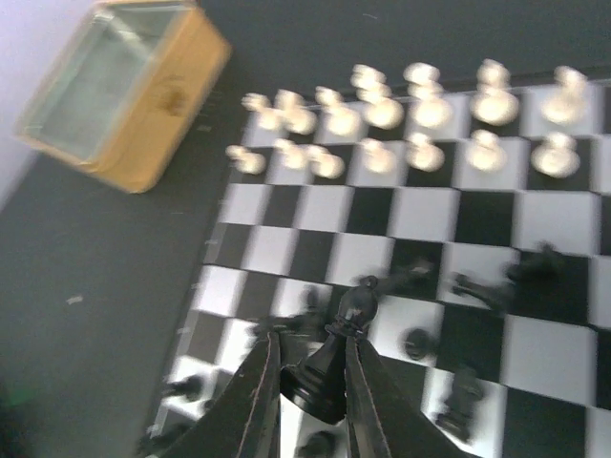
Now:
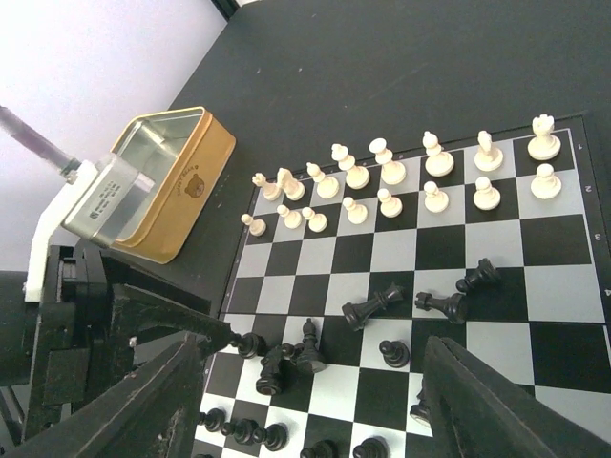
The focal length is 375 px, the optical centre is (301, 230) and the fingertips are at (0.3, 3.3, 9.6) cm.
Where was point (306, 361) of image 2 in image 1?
[303, 342]
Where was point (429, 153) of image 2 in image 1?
[484, 90]
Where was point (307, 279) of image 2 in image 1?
[311, 235]
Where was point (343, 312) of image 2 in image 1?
[356, 284]
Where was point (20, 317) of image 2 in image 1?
out of view
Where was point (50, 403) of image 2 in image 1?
out of view
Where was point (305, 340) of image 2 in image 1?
[306, 313]
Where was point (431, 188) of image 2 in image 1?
[487, 140]
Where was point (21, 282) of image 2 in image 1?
out of view
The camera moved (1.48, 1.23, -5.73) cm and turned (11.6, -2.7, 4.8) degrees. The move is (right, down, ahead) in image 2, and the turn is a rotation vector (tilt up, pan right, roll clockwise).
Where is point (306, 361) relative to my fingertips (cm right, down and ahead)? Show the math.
Match in image 1: (303, 342)
Lens distortion: small
Without the rotation = (303, 342) rotated by (-11.6, 2.7, -4.8) degrees = (335, 430)
Parallax in y = 430 − 361 = 69 px
Pixels from centre = 430 − 230 = 200 px
Depth = (focal length × move down − pixels from centre × move ahead) ÷ parallax = (375 × 1.23 − 200 × (-5.73)) ÷ 69 = (461.25 − (-1146)) ÷ 69 = 1607.25 ÷ 69 = 23.3 cm
Right of the camera = (x − centre x) × depth ÷ focal length = (306 − 301) × 23.3 ÷ 375 = 0.3 cm
Down from the camera = (y − centre y) × depth ÷ focal length = (361 − 230) × 23.3 ÷ 375 = 8.1 cm
From the fingertips = (right, down, depth) − fingertips = (0.3, 8.1, 23.3) − (0.3, 3.3, 9.6) = (0.0, 4.8, 13.7) cm
Would the fingertips close on that exact spot? no
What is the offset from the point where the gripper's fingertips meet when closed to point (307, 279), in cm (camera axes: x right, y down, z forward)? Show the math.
Match in image 1: (311, 235)
Lens distortion: small
Without the rotation = (311, 235) rotated by (-11.6, 2.7, -4.8) degrees = (333, 311)
Parallax in y = 311 − 279 = 32 px
Pixels from centre = 311 − 230 = 81 px
Depth = (focal length × move down − pixels from centre × move ahead) ÷ parallax = (375 × 1.23 − 81 × (-5.73)) ÷ 32 = (461.25 − (-464.13)) ÷ 32 = 925.38 ÷ 32 = 28.9 cm
Right of the camera = (x − centre x) × depth ÷ focal length = (307 − 301) × 28.9 ÷ 375 = 0.5 cm
Down from the camera = (y − centre y) × depth ÷ focal length = (279 − 230) × 28.9 ÷ 375 = 3.8 cm
From the fingertips = (right, down, depth) − fingertips = (0.5, 3.8, 28.9) − (0.3, 3.3, 9.6) = (0.2, 0.5, 19.3) cm
Would the fingertips close on that exact spot? no
